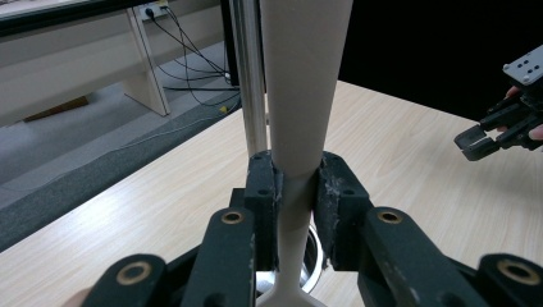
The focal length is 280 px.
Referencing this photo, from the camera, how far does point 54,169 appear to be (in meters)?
1.413

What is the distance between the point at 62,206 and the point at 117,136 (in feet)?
1.682

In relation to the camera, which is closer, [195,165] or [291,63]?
[291,63]

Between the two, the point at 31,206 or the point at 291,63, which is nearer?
the point at 291,63

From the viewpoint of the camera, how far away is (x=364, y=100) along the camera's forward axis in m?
0.659

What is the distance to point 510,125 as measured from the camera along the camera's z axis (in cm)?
40.2

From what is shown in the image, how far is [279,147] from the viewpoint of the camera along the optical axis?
8.7 cm

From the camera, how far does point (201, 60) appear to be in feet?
7.018

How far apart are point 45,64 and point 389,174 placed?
1.455 m

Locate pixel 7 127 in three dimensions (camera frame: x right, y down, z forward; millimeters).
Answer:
(-1647, -165, 1718)

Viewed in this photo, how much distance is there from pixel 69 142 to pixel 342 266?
1908mm

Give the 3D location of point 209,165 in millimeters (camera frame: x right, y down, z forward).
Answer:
(-114, 22, 507)

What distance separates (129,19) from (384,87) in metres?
1.253

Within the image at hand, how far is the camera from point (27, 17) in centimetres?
87.7

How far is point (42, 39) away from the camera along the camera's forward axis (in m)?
1.160

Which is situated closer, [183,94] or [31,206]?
[31,206]

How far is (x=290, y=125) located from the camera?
0.079 metres

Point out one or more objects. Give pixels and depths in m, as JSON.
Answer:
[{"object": "handle", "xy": [301, 82], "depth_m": 0.068}]
